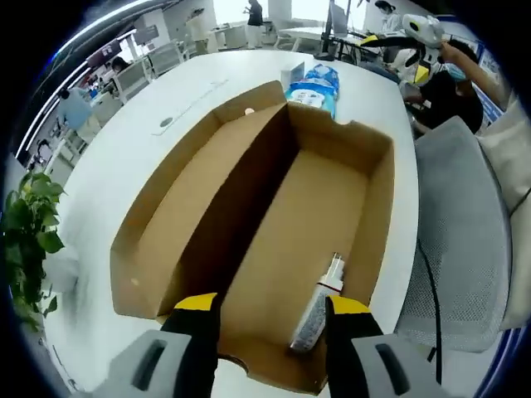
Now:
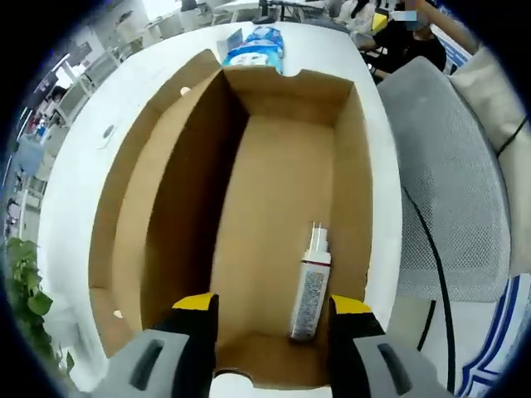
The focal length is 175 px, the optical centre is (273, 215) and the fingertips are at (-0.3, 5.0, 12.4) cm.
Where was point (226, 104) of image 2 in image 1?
[282, 133]
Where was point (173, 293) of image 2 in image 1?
[197, 285]
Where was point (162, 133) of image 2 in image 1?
[223, 142]
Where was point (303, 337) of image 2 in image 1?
[301, 348]
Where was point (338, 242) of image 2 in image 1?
[351, 274]
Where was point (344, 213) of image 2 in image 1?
[363, 251]
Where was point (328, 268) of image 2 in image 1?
[338, 293]
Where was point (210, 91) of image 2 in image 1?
[273, 121]
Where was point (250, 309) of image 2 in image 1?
[261, 319]
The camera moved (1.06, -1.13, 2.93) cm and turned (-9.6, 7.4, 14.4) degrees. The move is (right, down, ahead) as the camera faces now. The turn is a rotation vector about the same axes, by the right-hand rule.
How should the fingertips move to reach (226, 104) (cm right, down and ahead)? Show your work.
Match in image 1: (282, 133)
Lens distortion: too large to triangulate
Depth by eye ~ 17.5 cm
Right of the camera ~ -5.7 cm
Down from the camera ~ -13.5 cm
From the fingertips = (right, down, depth) - fingertips = (-5.7, -13.5, 17.5) - (-0.3, 5.0, 12.4) = (-5.4, -18.5, 5.1) cm
Between the fingers? no
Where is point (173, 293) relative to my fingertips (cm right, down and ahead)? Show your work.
Match in image 1: (197, 285)
Lens distortion: too large to triangulate
Depth by eye ~ 12.9 cm
Right of the camera ~ -9.1 cm
Down from the camera ~ 7.0 cm
From the fingertips = (right, down, depth) - fingertips = (-9.1, 7.0, 12.9) - (-0.3, 5.0, 12.4) = (-8.8, 2.0, 0.5) cm
Between the fingers? no
